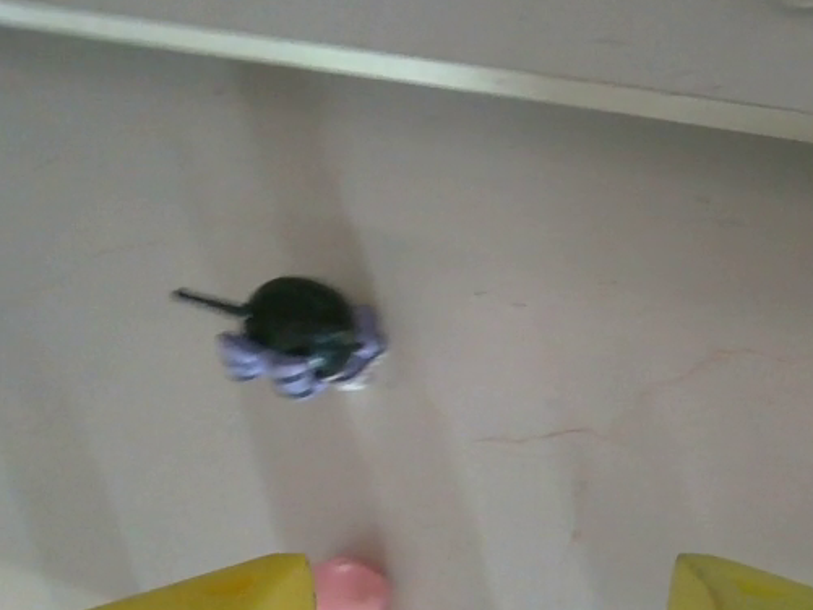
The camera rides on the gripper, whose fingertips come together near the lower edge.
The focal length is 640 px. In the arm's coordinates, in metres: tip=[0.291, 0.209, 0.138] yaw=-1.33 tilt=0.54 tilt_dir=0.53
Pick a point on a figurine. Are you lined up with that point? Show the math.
Figurine: pixel (304, 338)
Spot straight below the gripper: (552, 474)
Gap right in the image ≈ -0.068 m
Gap up in the image ≈ 0.045 m
Image right, in the arm's axes = (cos(yaw), sin(yaw)) = (cos(-1.33), sin(-1.33)) = (0.238, -0.971)
Image up, in the arm's axes = (-sin(yaw), cos(yaw)) = (0.971, 0.238)
Move = gap right · image right + gap up · image up = -0.068 · (0.238, -0.971) + 0.045 · (0.971, 0.238) = (0.028, 0.077) m
Goal = tip + move = (0.291, 0.209) + (0.028, 0.077) = (0.319, 0.286) m
Length of the move = √(0.028² + 0.077²) = 0.082 m
Lined up (within 0.02 m)? 0.082 ≥ 0.02, so no
